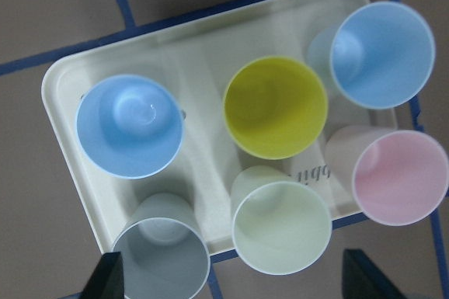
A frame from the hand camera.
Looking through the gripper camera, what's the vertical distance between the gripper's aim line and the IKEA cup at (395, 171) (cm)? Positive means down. -0.9
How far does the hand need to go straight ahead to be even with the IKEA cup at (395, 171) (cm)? 13.5
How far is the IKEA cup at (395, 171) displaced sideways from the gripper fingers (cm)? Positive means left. -14.2
